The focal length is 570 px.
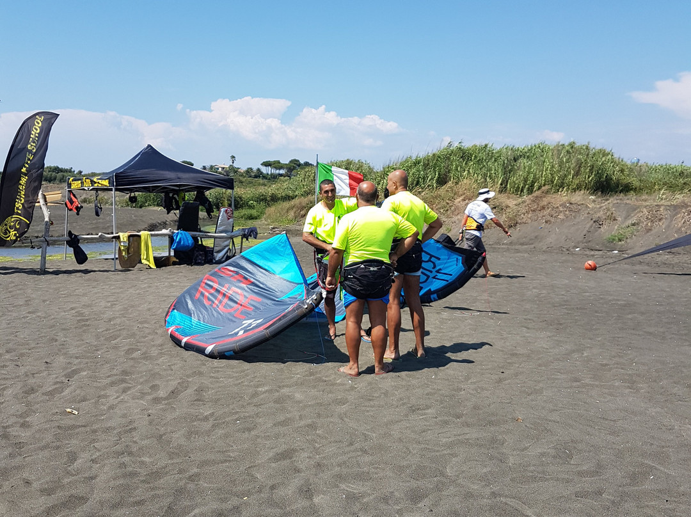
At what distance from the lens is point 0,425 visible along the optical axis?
4.22 meters

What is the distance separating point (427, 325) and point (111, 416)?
13.9 feet

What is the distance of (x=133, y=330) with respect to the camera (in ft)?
23.4

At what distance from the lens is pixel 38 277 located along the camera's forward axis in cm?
1167

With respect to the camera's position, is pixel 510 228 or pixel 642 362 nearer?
pixel 642 362

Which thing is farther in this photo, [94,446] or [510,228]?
[510,228]

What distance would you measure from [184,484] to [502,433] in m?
2.19

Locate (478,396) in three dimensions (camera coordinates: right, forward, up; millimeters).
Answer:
(1124, 4816, -1167)

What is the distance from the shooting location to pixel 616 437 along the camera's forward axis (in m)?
4.02

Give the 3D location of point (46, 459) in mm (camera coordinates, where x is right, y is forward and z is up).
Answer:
(-1946, 3703, -1305)

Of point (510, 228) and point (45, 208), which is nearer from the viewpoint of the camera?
point (45, 208)

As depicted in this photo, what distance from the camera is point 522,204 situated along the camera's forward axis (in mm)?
20812

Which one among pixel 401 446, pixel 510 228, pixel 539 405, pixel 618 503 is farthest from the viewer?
pixel 510 228

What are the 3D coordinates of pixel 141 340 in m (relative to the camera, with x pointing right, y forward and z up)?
(-2.40, 6.68, -0.96)

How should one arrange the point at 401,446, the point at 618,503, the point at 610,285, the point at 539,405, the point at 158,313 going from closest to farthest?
1. the point at 618,503
2. the point at 401,446
3. the point at 539,405
4. the point at 158,313
5. the point at 610,285

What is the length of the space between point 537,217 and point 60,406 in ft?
58.1

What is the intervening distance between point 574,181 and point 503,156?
385 cm

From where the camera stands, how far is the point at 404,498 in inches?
127

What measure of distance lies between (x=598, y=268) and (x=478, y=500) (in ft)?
37.2

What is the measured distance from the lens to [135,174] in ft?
45.3

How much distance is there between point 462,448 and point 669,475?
4.07 ft

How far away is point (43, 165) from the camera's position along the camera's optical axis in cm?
1209

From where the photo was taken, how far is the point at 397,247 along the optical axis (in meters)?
5.34
